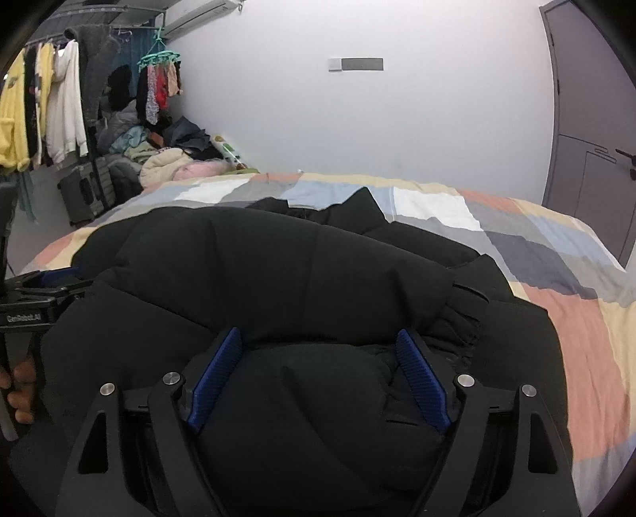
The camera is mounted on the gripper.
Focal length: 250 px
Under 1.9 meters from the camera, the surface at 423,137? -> yes
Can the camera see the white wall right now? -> yes
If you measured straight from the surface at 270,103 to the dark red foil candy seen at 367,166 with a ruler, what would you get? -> not in this picture
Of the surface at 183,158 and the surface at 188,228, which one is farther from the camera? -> the surface at 183,158
